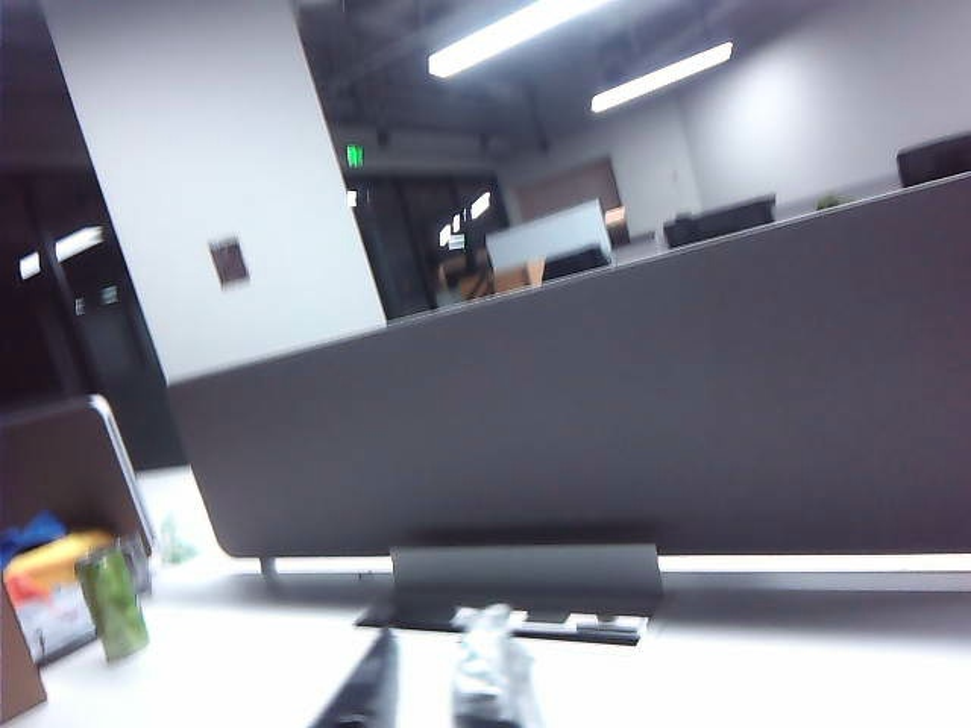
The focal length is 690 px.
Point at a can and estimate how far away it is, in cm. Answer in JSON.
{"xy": [102, 572], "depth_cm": 91.5}
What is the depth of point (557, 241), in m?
5.643
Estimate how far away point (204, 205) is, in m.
3.122
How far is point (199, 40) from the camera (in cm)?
315.6
